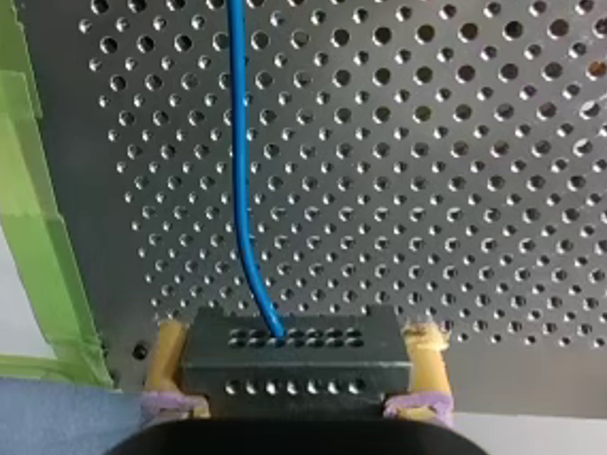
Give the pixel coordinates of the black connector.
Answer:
[294,339]

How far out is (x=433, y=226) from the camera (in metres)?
0.37

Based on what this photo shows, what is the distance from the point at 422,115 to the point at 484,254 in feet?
0.30

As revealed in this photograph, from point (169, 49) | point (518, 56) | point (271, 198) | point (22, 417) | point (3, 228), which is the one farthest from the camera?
point (22, 417)

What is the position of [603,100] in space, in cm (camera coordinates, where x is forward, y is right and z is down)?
(31.6, 14.4, -6.1)

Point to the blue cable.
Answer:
[239, 139]

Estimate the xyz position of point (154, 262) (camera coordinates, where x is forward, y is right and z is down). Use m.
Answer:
(0.406, -0.095, 0.022)

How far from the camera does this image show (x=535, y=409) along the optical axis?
429mm

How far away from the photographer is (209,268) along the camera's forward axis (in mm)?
402

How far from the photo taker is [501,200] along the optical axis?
0.35 meters

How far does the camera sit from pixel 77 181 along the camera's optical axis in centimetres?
38.1

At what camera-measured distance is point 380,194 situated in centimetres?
35.8

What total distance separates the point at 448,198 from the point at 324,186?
68 millimetres

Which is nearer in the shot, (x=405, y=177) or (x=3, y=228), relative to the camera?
(x=405, y=177)

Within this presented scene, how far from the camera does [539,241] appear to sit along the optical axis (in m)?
0.36

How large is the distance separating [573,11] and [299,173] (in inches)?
6.05

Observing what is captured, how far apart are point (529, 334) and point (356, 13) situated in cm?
22.1

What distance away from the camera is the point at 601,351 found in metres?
0.40

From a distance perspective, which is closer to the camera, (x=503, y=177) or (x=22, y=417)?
(x=503, y=177)
